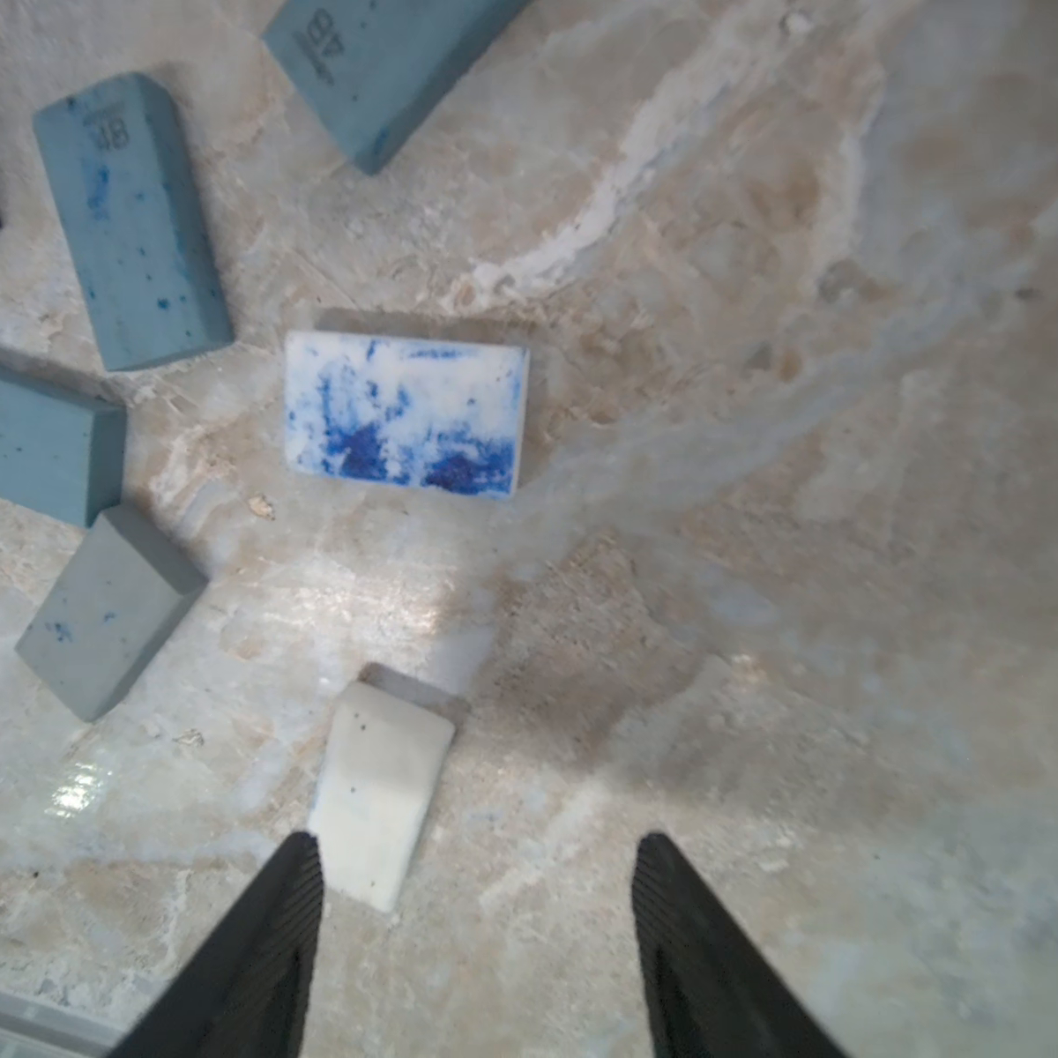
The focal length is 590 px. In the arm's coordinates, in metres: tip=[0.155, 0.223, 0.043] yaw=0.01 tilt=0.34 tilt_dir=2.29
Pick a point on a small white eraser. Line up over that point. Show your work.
Small white eraser: pixel (388, 743)
Going straight down, the gripper lands at: (521, 749)
Gap right in the picture ~ -0.026 m
Gap up in the picture ~ 0.003 m
Picture right, in the arm's axes = (cos(yaw), sin(yaw)) = (cos(0.01), sin(0.01)) = (1.000, 0.010)
Picture up, in the arm's axes = (-sin(yaw), cos(yaw)) = (-0.010, 1.000)
Move = gap right * picture right + gap up * picture up = -0.026 * (1.000, 0.010) + 0.003 * (-0.010, 1.000) = (-0.026, 0.003) m
Target = tip + move = (0.155, 0.223) + (-0.026, 0.003) = (0.129, 0.226) m
Length of the move = sqrt((-0.026)**2 + 0.003**2) = 0.026 m
Lined up already (within 0.02 m)? 0.026 >= 0.02, so no
